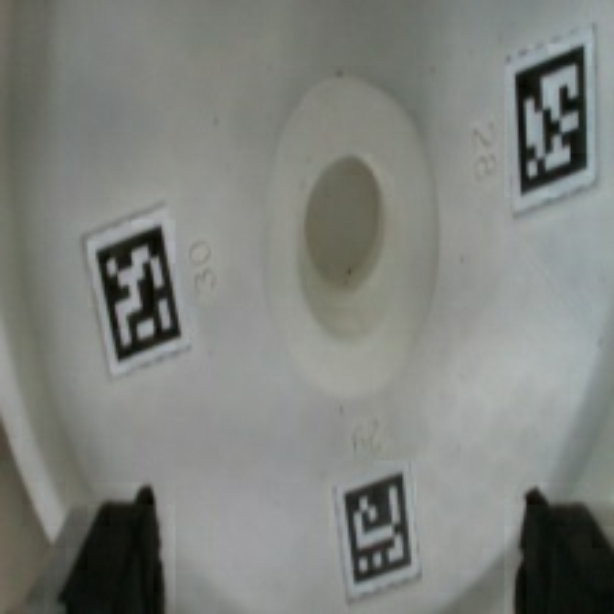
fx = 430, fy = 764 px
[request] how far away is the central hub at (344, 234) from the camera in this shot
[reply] 13.0 centimetres
